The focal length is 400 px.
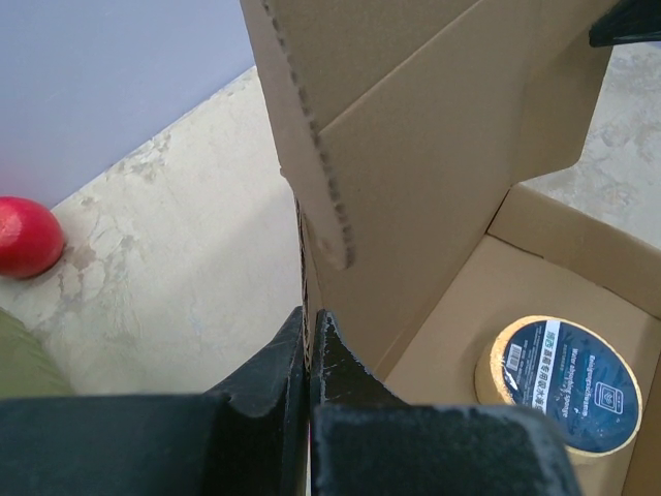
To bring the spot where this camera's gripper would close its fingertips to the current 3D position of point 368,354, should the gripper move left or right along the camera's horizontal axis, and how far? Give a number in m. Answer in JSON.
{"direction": "right", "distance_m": 0.028}

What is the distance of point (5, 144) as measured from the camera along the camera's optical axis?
0.377 m

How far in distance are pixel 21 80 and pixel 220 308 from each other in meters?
0.271

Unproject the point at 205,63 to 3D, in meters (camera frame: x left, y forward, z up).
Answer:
(0.163, 0.494, 0.232)

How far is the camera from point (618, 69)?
0.525 m

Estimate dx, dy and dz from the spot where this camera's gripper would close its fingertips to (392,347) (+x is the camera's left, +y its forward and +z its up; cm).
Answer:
(-5.0, 15.3, -4.8)

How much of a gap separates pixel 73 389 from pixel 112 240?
152 millimetres

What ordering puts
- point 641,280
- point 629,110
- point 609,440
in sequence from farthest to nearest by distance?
point 629,110, point 641,280, point 609,440

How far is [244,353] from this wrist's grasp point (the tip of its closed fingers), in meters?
0.235

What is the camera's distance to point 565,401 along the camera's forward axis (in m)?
0.280

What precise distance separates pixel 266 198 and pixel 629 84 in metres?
0.484

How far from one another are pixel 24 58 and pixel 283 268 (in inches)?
11.56

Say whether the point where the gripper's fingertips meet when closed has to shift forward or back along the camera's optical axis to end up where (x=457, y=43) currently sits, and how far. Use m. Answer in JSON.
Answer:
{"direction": "forward", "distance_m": 0.030}

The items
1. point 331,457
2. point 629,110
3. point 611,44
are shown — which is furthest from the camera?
point 629,110

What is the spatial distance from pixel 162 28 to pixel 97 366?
35.1cm

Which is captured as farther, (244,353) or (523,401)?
(244,353)

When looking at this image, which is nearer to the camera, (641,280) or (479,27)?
(479,27)

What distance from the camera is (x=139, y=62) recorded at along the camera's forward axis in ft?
1.415

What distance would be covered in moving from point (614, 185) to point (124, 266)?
1.732ft

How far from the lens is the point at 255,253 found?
41.0 centimetres

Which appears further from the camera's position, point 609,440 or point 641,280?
point 641,280

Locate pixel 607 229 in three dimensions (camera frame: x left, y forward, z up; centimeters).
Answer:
(-23.2, 34.2, 1.8)

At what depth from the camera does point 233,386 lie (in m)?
0.079

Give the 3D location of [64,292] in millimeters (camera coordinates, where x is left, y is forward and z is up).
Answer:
(270, 395, -41)

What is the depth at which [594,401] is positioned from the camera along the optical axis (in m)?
0.279

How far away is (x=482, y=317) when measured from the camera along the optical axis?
0.364 meters

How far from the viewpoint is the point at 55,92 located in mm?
384
